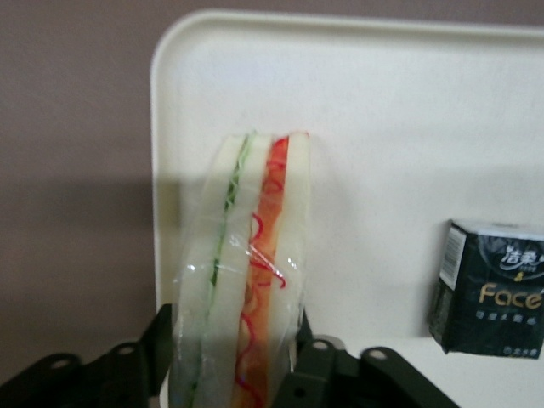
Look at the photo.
The black packet near column 489, row 289 is how far from the tray near column 382, row 127?
Options: 225 millimeters | 104 millimeters
104 millimeters
distance from camera to the tray near column 382, row 127?
Options: 182 millimeters | 289 millimeters | 461 millimeters
182 millimeters
Is the point at column 261, row 150 set back farther from the camera than the sandwich near column 242, row 271?
Options: No | Yes
Yes
